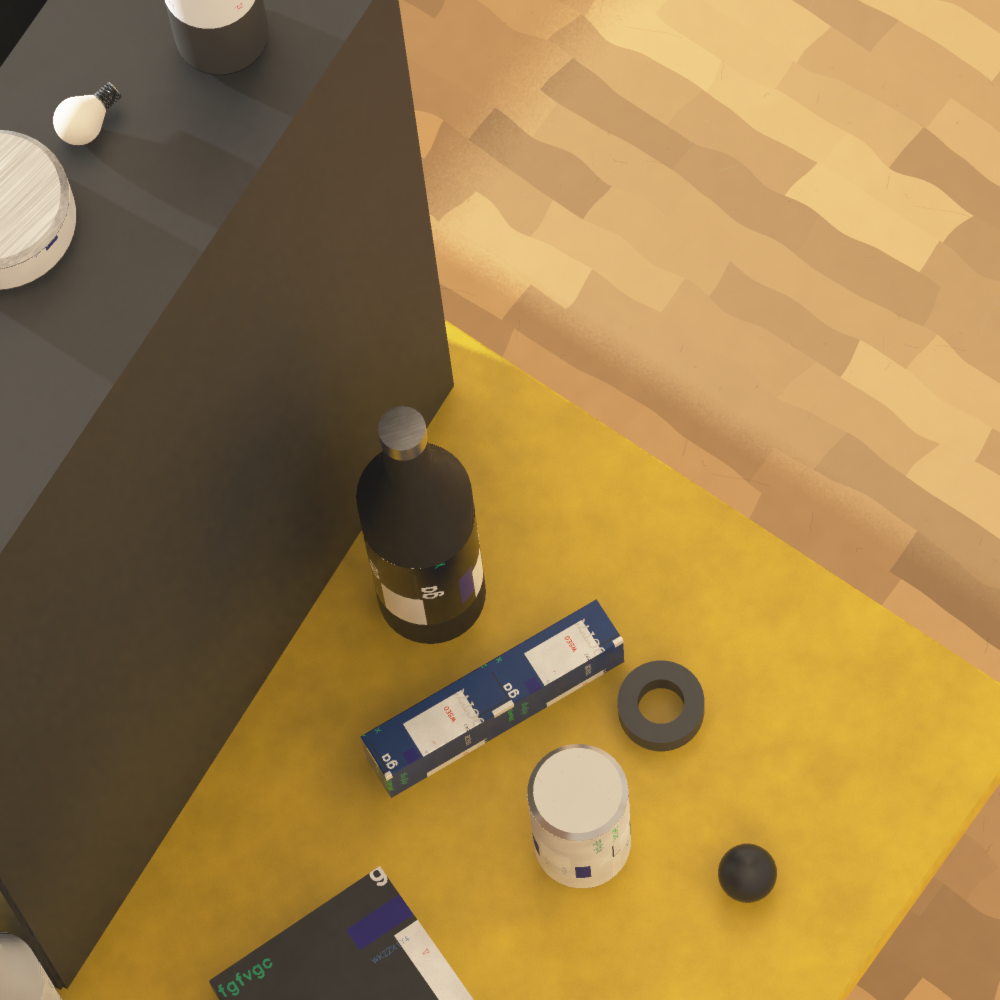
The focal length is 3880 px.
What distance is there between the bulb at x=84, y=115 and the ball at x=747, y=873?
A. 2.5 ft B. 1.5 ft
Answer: A. 2.5 ft
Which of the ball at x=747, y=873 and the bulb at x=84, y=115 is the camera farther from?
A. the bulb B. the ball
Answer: B. the ball
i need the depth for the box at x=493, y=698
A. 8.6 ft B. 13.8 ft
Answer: A. 8.6 ft
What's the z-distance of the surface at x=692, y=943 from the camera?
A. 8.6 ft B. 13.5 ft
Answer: A. 8.6 ft
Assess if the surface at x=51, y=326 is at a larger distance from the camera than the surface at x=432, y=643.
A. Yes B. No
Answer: B. No
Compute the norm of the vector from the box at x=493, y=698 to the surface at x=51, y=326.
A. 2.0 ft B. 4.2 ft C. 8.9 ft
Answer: A. 2.0 ft
